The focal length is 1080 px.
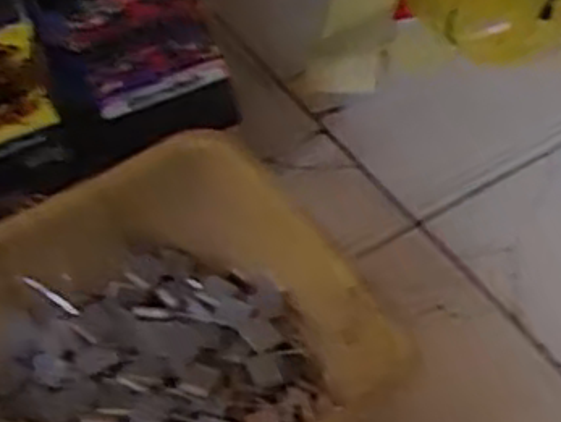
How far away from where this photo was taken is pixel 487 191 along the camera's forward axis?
84.9 centimetres

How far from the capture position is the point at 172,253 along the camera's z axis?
78.2cm

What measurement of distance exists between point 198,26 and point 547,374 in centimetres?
36.1

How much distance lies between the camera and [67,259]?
29.56 inches

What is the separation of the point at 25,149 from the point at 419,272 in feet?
0.98

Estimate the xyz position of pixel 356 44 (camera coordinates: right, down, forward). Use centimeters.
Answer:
(6.8, -14.9, 97.3)

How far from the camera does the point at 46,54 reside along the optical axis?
81.1 centimetres

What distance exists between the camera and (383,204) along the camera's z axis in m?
0.86

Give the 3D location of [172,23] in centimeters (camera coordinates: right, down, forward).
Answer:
(-8.0, -13.9, 81.7)

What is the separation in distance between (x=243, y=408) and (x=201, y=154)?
177mm

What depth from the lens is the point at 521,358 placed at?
74.2 centimetres

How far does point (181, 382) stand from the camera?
2.320 ft

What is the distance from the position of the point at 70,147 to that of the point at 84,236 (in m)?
0.09

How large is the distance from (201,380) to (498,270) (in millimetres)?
240

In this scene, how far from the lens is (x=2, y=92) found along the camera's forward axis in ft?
2.60

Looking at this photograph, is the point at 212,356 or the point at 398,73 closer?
the point at 212,356

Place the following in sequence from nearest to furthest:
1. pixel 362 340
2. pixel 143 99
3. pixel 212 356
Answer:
1. pixel 362 340
2. pixel 212 356
3. pixel 143 99

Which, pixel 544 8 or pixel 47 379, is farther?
pixel 544 8

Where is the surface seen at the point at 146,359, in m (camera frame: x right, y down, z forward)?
(-0.088, 0.098, 0.719)

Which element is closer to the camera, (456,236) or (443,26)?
(456,236)

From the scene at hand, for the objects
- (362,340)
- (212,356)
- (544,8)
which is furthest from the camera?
(544,8)

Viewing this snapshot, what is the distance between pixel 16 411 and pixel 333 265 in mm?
239

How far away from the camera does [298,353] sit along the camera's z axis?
732mm
